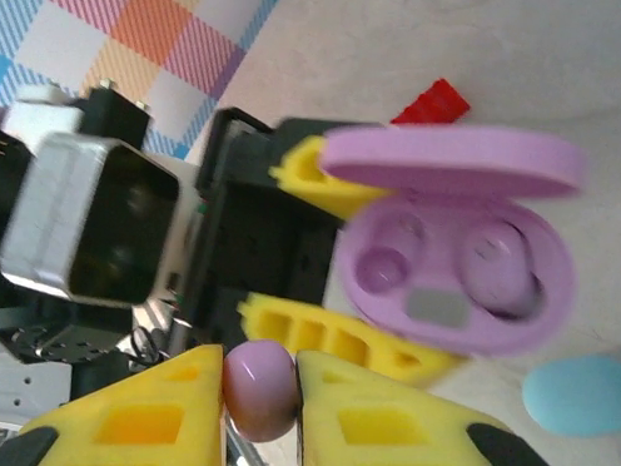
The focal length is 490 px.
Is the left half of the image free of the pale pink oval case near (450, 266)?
yes
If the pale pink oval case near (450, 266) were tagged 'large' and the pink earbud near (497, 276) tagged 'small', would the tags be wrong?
no
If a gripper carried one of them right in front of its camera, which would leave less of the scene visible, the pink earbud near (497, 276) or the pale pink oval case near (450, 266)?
the pale pink oval case
